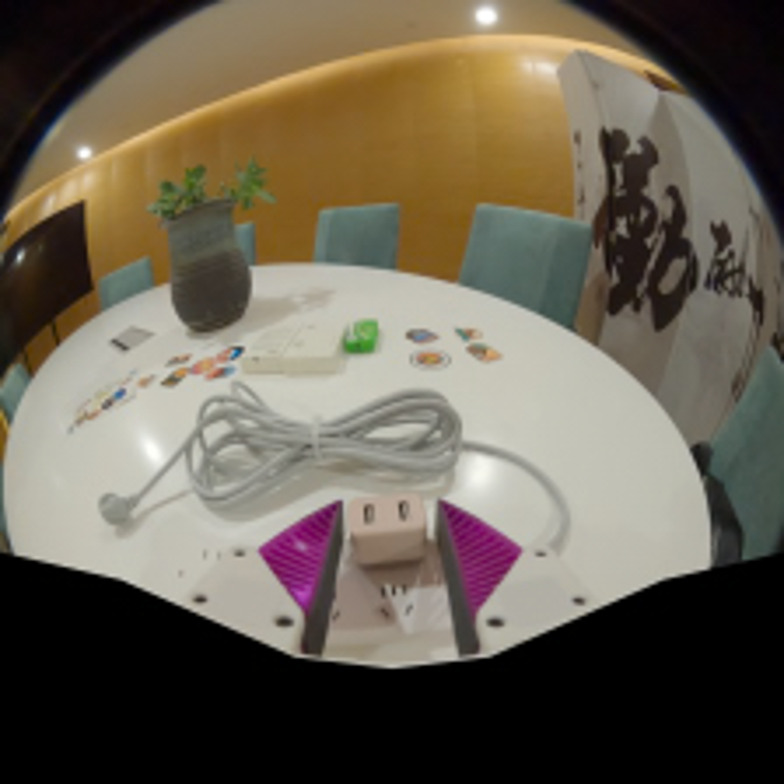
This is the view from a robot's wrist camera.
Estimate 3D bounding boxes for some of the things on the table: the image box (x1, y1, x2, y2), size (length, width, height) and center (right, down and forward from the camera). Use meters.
1. coiled gray cable: [98, 382, 570, 546], [0.541, 0.217, 0.062], [-0.132, 0.037, 0.272] m

